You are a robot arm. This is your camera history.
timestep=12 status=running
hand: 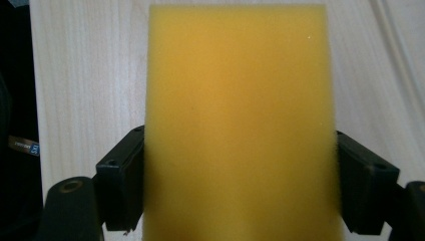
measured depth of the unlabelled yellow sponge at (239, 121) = 0.07 meters
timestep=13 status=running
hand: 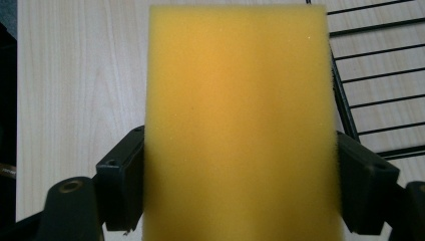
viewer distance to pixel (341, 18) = 0.19 meters
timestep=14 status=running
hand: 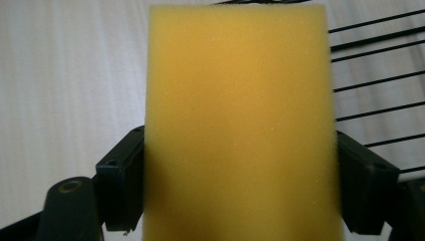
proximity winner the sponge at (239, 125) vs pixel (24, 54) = The sponge at (239, 125)
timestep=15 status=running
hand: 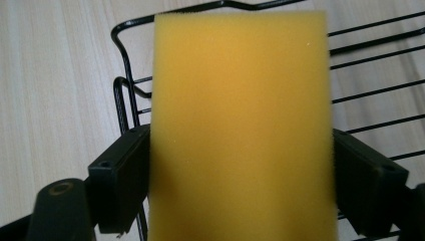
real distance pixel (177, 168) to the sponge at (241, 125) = 0.03 meters
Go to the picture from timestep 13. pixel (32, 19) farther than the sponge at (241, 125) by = 0.13 meters
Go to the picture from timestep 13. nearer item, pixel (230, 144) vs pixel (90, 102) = Pixel (230, 144)
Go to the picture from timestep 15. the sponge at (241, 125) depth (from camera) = 0.07 meters
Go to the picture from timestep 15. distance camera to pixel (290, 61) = 0.07 meters
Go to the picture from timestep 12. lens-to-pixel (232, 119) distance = 0.07 meters
